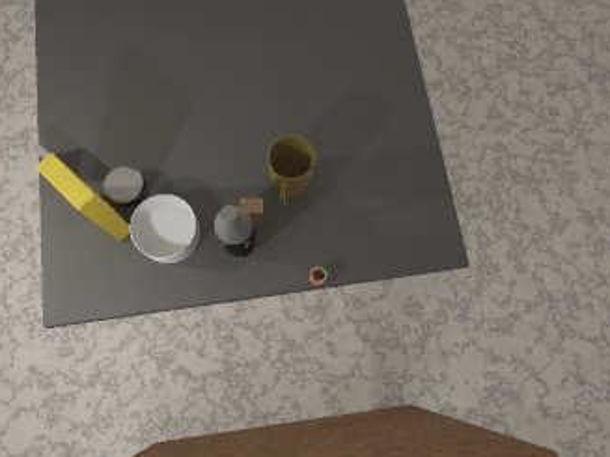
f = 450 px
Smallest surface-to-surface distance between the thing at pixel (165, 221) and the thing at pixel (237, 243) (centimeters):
5.2
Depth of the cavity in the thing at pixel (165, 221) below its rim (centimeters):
5.2
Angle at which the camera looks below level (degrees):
73
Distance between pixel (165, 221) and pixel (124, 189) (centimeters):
10.7
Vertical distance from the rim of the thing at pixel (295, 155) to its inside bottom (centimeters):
10.4
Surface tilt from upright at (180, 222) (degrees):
89
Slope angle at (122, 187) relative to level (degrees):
0
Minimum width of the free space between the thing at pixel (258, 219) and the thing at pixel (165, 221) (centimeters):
9.3
